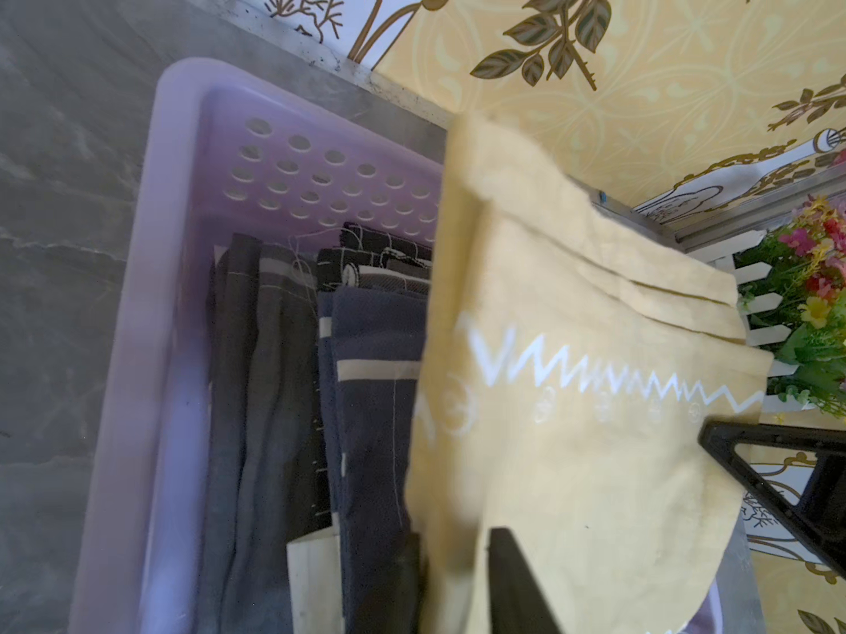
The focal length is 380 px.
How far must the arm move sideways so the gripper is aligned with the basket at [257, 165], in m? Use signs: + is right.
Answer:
-0.081
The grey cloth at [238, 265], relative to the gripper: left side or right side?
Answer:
left
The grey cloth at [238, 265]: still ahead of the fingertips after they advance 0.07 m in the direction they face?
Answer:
yes
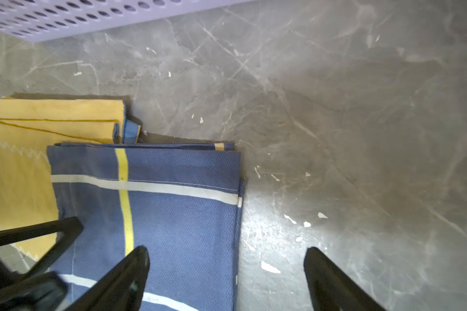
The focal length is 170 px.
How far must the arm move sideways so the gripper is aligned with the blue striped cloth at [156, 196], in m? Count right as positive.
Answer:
-0.065
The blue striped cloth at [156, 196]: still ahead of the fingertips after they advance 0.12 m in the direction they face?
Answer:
no
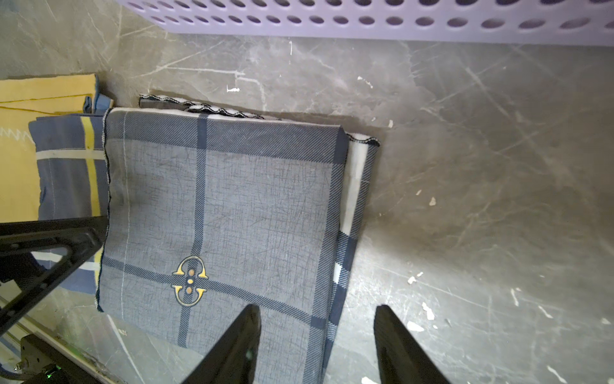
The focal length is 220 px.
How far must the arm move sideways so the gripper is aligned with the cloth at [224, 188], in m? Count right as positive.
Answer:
-0.070
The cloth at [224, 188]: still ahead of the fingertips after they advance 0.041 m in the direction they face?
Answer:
yes
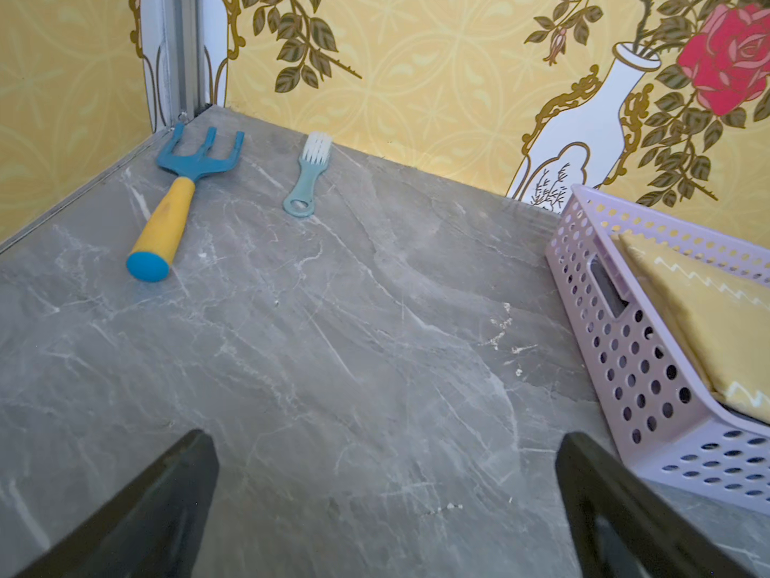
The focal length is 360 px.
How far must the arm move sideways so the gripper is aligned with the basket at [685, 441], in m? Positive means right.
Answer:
0.174
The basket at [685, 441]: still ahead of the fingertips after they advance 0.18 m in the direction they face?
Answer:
no
